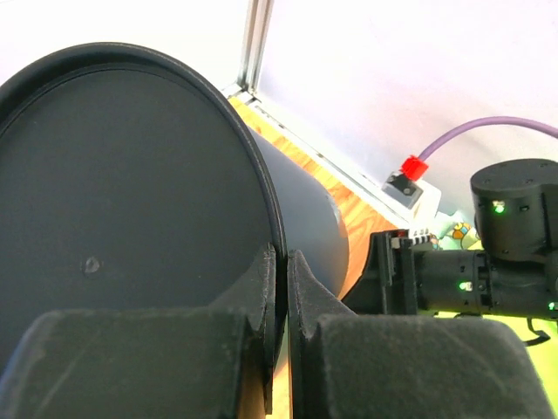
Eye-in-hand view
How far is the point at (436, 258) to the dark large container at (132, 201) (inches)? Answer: 10 inches
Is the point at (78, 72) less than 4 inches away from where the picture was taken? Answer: no
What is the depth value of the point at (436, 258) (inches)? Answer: 12 inches
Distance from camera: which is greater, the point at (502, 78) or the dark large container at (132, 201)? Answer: the point at (502, 78)
